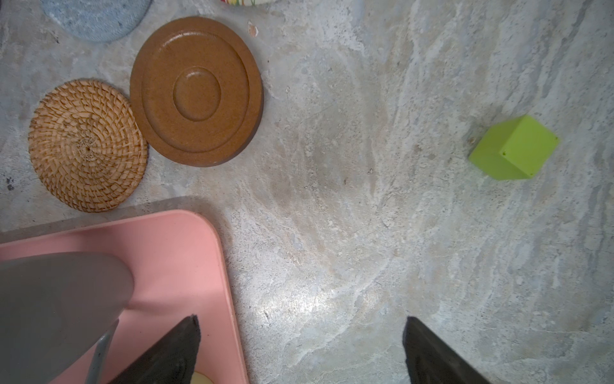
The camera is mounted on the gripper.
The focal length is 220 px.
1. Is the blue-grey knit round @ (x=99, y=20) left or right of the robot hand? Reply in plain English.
In the photo, the blue-grey knit round @ (x=99, y=20) is found to the left of the gripper.
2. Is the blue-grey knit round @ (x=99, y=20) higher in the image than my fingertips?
Yes.
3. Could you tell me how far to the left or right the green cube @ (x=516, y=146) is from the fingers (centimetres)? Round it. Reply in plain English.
In the left-right direction, the green cube @ (x=516, y=146) is displaced from the claw by 15 centimetres right.
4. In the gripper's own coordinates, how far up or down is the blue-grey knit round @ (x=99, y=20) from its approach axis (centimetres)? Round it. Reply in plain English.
The TCP, moving up or down in the gripper's own frame to center on the blue-grey knit round @ (x=99, y=20), needs to go 13 centimetres up.
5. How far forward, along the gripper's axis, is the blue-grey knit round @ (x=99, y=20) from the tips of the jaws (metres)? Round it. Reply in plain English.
The forward offset of the blue-grey knit round @ (x=99, y=20) from the gripper's fingertips along the tool axis is 0.16 metres.
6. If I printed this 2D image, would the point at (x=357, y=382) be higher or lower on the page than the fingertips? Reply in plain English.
The point at (x=357, y=382) is lower in the 2D image.
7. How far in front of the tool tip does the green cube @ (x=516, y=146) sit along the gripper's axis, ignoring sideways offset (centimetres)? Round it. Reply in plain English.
Along the gripper's pointing direction, the green cube @ (x=516, y=146) lies ahead of the fingertips by 9 centimetres.
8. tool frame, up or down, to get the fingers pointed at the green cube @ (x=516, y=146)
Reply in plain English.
In the tool frame, pointing straight at the green cube @ (x=516, y=146) requires the gripper to move up.
